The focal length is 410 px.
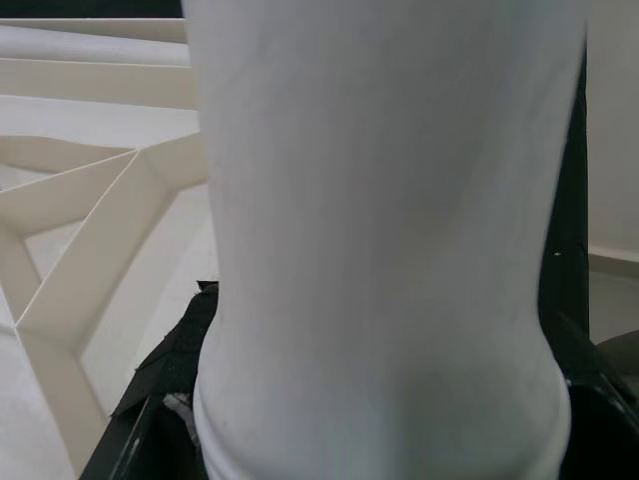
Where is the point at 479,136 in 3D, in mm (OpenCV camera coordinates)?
(23, -15, 60)

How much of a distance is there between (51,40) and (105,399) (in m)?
0.230

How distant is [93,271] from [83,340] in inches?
1.31

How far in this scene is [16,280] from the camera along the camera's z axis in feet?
0.661

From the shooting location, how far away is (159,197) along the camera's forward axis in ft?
0.774

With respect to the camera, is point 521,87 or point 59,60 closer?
point 521,87

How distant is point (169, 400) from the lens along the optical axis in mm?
61

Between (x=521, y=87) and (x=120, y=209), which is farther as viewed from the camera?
(x=120, y=209)

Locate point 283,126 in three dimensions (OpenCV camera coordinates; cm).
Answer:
(-0.6, -1.7, 6.0)

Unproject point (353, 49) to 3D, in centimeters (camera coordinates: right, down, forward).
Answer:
(0.4, -2.6, 5.6)

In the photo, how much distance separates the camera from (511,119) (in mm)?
67

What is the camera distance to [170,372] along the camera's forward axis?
0.211 feet

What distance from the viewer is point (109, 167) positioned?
0.218 metres

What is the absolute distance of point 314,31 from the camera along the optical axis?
0.184ft

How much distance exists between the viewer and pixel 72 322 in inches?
7.62

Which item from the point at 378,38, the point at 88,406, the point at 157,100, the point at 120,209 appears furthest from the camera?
the point at 157,100

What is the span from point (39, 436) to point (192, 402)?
0.136 m

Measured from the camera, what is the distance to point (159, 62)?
9.83 inches

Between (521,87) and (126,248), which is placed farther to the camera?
(126,248)

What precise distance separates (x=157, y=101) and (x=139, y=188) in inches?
2.89

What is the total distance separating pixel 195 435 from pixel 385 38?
0.064m

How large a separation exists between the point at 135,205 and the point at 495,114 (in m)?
0.201

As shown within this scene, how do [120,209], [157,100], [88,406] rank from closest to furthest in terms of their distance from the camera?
[88,406]
[120,209]
[157,100]
